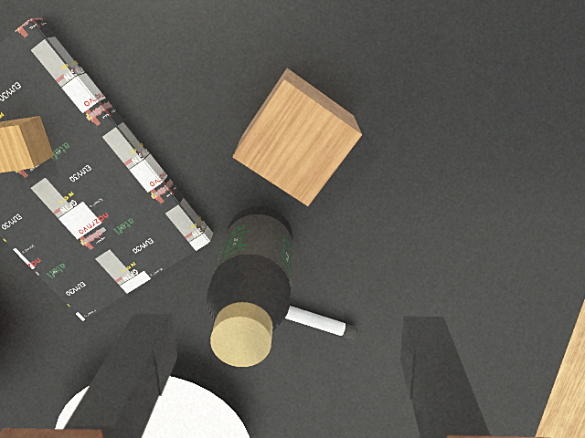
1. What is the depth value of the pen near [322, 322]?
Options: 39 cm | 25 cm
39 cm
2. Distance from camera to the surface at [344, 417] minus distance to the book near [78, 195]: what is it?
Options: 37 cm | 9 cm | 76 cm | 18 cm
9 cm
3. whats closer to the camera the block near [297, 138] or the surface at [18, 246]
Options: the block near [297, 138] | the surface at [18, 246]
the block near [297, 138]
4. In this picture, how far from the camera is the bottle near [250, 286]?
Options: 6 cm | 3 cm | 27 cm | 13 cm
27 cm
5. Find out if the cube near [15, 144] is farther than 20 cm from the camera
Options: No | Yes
Yes
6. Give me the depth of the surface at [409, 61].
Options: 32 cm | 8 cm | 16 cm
32 cm
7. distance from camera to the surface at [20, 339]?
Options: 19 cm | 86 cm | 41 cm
41 cm
